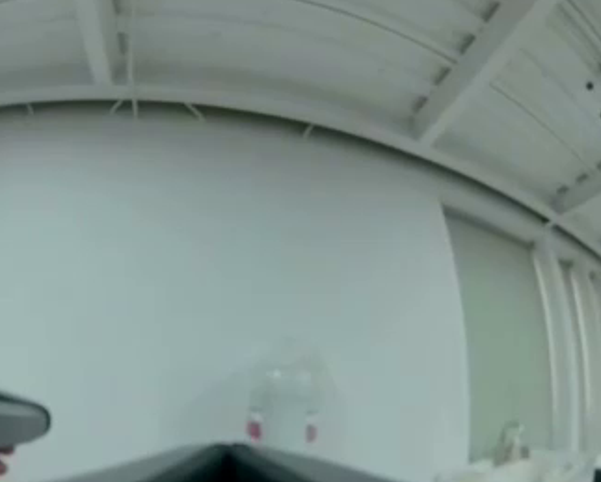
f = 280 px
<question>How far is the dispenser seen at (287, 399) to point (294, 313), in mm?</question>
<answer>434 millimeters or so.</answer>
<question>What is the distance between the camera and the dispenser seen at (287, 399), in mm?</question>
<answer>Looks like 787 millimeters.</answer>
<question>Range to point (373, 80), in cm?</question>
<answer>About 166.2 centimeters.</answer>
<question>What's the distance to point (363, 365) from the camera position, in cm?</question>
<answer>That's 118.4 centimeters.</answer>
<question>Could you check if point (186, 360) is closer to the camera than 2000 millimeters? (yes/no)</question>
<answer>yes</answer>
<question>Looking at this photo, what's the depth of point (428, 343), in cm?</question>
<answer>It's about 137.2 centimeters away.</answer>
